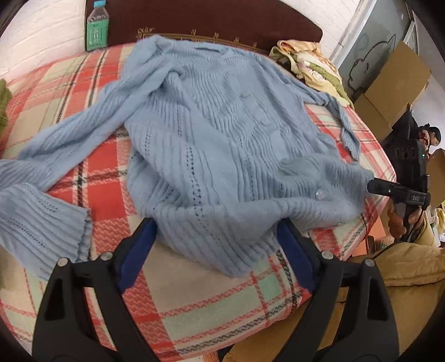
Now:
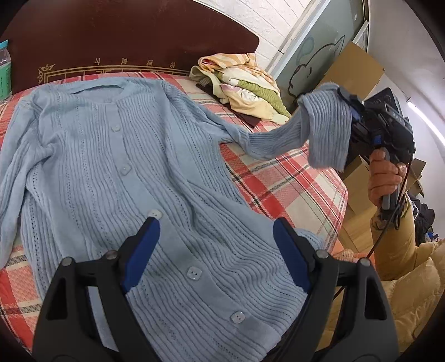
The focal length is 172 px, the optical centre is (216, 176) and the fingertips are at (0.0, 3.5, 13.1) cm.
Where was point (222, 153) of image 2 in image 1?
[305, 108]
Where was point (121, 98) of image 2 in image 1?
[226, 57]
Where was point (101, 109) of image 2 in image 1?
[213, 60]
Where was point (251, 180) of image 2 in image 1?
[325, 130]
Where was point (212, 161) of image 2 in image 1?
[300, 111]
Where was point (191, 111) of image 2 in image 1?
[280, 77]
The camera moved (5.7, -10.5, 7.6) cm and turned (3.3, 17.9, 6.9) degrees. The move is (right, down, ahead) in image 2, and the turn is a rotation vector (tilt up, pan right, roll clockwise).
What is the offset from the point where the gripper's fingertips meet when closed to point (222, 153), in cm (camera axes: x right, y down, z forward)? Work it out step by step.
Match in image 1: (305, 108)
Lens distortion: too large to triangulate
Estimated depth ≈ 29.4 cm
Right of the camera = (x − centre x) × depth ÷ focal length = (222 − 216) × 29.4 ÷ 172 = 1.0 cm
Down from the camera = (y − centre y) × depth ÷ focal length = (153 − 176) × 29.4 ÷ 172 = -3.9 cm
From the fingertips = (right, down, depth) − fingertips = (1.0, -3.9, 29.4) − (0.0, 3.5, 13.1) = (1.0, -7.4, 16.3) cm
Would the fingertips close on that exact spot? no
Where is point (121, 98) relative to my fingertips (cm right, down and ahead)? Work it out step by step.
Match in image 1: (226, 57)
Lens distortion: too large to triangulate
Estimated depth ≈ 24.8 cm
Right of the camera ≈ -16.8 cm
Down from the camera ≈ -13.9 cm
From the fingertips = (right, down, depth) − fingertips = (-16.8, -13.9, 24.8) − (0.0, 3.5, 13.1) = (-16.8, -17.4, 11.7) cm
Would the fingertips close on that exact spot? no
